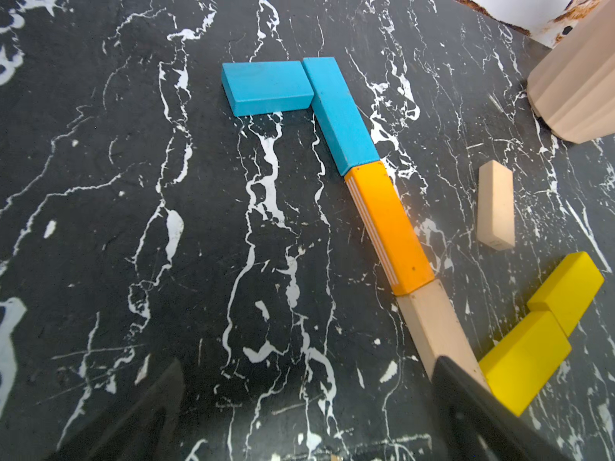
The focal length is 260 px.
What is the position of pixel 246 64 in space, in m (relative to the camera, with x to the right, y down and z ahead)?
(-0.042, -0.107, 0.176)

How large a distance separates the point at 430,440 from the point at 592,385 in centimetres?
16.8

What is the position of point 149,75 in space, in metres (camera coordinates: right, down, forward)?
(-0.103, -0.095, 0.166)

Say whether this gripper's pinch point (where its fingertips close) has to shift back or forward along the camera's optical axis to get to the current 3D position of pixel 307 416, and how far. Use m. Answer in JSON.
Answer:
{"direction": "forward", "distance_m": 0.043}

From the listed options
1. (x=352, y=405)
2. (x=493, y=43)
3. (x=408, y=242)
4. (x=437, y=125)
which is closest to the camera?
(x=352, y=405)

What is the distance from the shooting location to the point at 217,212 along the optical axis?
0.509 ft

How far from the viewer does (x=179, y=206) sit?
149 millimetres

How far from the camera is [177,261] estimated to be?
140 mm

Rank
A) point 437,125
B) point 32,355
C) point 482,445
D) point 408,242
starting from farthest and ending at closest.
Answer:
point 437,125
point 408,242
point 32,355
point 482,445

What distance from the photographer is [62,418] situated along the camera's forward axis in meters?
0.109

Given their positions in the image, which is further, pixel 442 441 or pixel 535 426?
pixel 535 426

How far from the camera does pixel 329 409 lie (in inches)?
5.66

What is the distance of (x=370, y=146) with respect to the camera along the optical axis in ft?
0.625

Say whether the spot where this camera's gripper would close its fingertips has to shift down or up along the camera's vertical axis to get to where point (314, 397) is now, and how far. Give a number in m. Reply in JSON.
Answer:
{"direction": "down", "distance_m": 0.037}

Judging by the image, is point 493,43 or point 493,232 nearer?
point 493,232

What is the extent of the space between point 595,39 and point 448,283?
11.16 inches

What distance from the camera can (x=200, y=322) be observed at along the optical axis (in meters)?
0.136

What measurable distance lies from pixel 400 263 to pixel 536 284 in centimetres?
15.2

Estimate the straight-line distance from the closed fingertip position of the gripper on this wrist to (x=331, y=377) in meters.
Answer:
0.062

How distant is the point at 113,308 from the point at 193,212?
58mm

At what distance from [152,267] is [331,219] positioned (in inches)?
4.30

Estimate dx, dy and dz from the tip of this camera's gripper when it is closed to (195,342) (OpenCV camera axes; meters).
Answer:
(-0.057, 0.005, 0.036)

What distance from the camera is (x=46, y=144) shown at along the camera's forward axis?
136 millimetres

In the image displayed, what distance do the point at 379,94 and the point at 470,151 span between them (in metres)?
0.106

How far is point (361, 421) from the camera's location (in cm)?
14.7

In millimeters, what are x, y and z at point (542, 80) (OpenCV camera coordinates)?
(278, -166, 300)

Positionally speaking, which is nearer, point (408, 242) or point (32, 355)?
point (32, 355)
